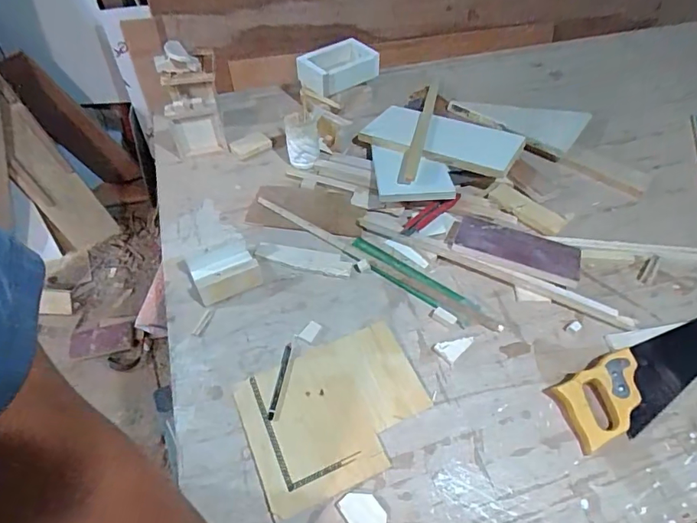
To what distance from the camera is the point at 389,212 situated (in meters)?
0.899

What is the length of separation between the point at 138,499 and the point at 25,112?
189.0 centimetres

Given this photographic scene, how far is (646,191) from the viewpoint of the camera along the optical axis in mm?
935

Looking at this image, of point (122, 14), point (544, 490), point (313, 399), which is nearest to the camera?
point (544, 490)

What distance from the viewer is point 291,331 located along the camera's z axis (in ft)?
2.450

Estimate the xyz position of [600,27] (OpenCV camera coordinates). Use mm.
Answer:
(982, -907, 1777)

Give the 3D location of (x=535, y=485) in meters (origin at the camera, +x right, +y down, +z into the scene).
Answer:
(0.242, 0.290, 0.589)

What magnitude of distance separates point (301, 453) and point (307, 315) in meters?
0.221

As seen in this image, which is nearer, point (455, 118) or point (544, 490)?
point (544, 490)

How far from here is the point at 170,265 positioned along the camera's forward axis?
2.790 feet

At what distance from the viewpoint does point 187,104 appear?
3.274 ft

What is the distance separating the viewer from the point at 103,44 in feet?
5.946

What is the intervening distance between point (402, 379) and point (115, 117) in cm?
183.2

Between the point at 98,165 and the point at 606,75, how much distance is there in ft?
6.462

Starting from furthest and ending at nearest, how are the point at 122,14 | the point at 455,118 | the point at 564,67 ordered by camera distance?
the point at 122,14 > the point at 564,67 > the point at 455,118

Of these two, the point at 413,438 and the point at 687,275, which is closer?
the point at 413,438

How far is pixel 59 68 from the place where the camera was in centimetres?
192.3

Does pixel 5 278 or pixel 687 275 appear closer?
pixel 5 278

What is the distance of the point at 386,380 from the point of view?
2.250 feet

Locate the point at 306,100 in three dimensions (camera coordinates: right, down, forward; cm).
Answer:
(-10.3, -39.8, 117.2)

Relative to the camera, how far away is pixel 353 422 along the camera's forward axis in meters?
0.649

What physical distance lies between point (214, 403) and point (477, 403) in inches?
14.80

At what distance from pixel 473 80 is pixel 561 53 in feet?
0.835
